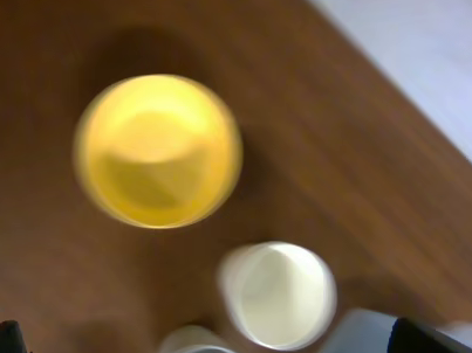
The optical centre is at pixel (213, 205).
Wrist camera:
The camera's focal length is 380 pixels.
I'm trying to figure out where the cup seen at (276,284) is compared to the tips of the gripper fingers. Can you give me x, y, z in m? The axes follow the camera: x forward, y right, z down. 0.264, 0.062, 0.041
